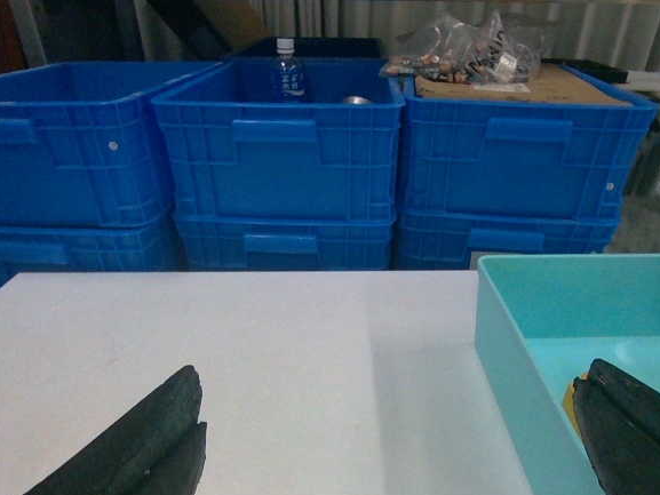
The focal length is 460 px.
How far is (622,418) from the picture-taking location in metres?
0.081

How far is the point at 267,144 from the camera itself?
59.6 cm

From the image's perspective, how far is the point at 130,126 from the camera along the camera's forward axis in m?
0.574

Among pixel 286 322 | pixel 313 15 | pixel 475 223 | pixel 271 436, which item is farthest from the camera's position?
pixel 313 15

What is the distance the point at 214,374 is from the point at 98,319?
178 mm

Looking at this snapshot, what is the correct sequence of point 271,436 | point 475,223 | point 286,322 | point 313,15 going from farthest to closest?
point 313,15, point 475,223, point 286,322, point 271,436

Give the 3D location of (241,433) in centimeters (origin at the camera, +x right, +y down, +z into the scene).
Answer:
(-7.4, 15.8, 38.7)

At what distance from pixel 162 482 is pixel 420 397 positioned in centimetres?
36.3

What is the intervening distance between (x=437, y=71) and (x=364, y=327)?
0.472 m

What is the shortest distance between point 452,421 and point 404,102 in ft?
1.272

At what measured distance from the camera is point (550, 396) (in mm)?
281

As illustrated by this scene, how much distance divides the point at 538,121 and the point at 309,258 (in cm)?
35.3

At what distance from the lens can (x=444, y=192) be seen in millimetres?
650

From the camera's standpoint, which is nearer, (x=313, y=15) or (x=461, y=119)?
(x=461, y=119)

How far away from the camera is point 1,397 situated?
43.8cm

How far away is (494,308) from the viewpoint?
1.287 ft

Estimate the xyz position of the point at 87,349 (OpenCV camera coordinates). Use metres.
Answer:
(-0.255, 0.108, 0.496)

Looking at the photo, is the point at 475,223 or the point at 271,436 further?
the point at 475,223

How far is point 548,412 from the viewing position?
288 millimetres

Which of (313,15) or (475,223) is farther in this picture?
(313,15)

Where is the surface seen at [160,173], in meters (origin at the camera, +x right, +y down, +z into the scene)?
(-0.226, -0.099, 0.637)

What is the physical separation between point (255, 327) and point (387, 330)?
0.480ft

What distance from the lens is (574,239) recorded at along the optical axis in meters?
0.650
